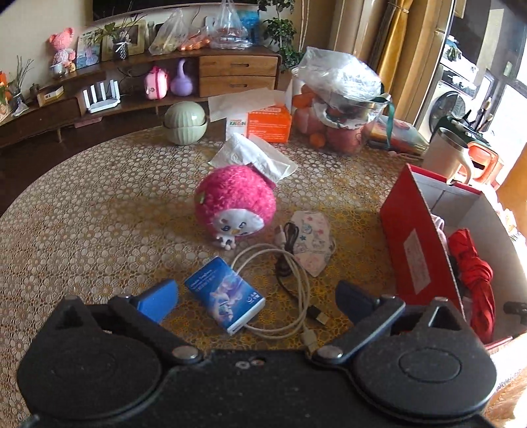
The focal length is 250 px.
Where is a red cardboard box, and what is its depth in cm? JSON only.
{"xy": [415, 250], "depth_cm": 26.9}
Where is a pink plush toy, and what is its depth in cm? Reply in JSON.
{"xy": [235, 204], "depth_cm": 27.0}
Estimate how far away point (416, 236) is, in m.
0.270
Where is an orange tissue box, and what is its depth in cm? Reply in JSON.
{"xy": [268, 123], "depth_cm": 45.9}
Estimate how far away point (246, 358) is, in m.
0.059
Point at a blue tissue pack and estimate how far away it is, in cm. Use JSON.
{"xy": [224, 294], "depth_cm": 24.3}
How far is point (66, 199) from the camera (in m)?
0.346
